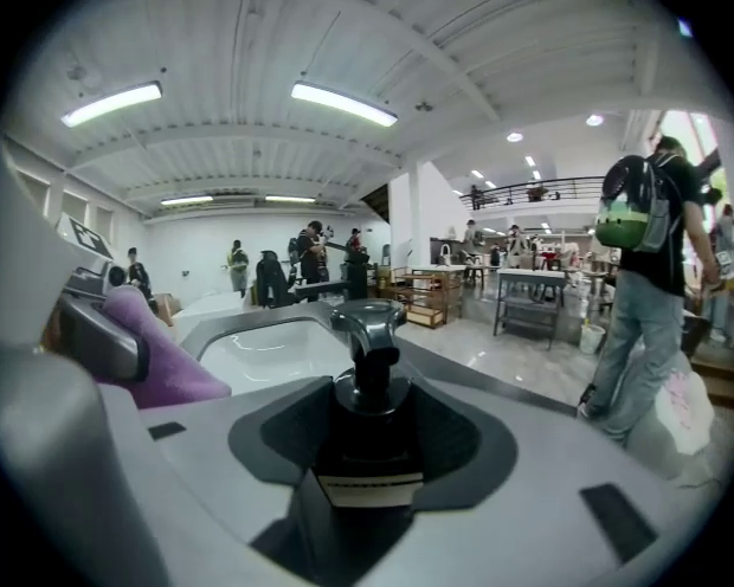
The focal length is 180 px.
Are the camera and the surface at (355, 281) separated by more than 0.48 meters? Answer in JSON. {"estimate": false}
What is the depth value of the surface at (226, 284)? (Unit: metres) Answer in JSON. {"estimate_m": 4.26}
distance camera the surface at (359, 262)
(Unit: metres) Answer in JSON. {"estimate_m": 0.38}
